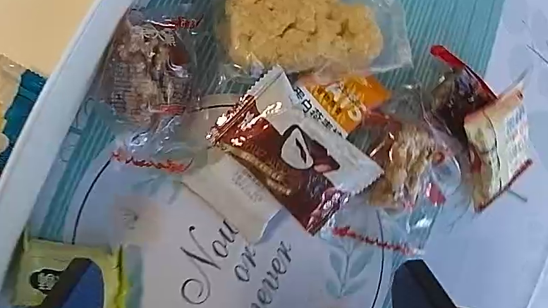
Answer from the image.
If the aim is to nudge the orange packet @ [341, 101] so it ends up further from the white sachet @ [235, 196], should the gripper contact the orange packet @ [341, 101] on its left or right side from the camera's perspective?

left

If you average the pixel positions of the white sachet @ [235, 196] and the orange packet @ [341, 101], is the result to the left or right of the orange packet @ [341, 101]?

left

